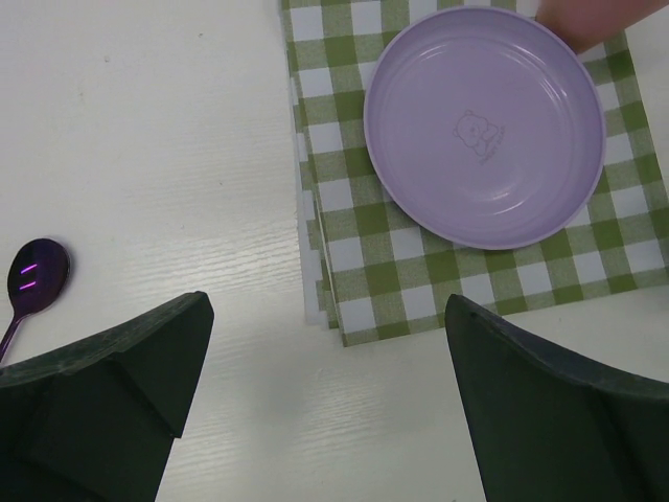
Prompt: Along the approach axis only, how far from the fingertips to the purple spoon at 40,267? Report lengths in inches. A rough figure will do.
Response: 3 in.

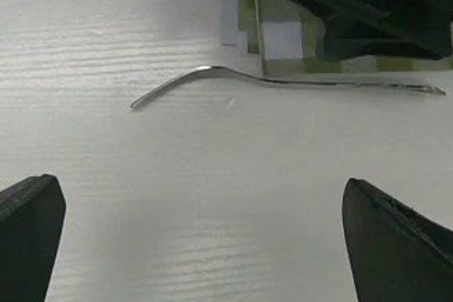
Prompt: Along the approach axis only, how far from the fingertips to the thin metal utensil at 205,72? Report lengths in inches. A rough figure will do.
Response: 6 in.

